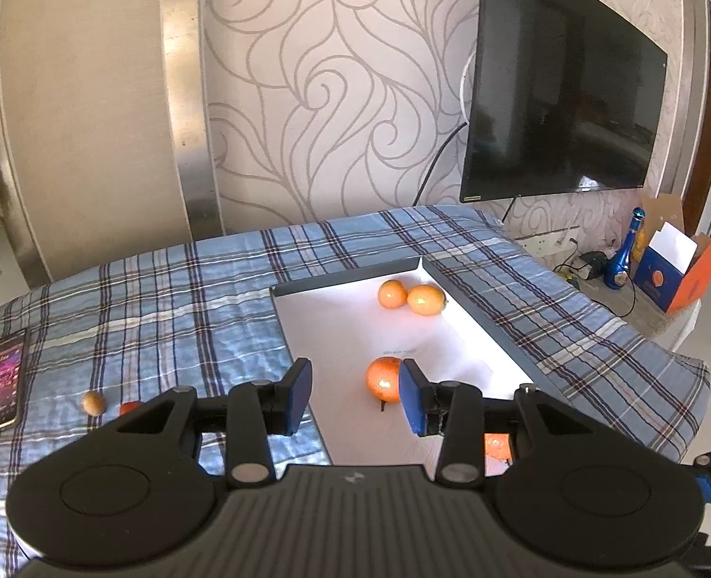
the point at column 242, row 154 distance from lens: 21.4in
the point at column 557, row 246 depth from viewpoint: 40.2in
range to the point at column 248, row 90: 19.1in
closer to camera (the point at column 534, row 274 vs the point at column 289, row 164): The point at column 534, row 274
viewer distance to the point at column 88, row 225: 17.5in
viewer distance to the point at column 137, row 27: 12.6in
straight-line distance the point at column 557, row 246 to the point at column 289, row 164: 35.0in
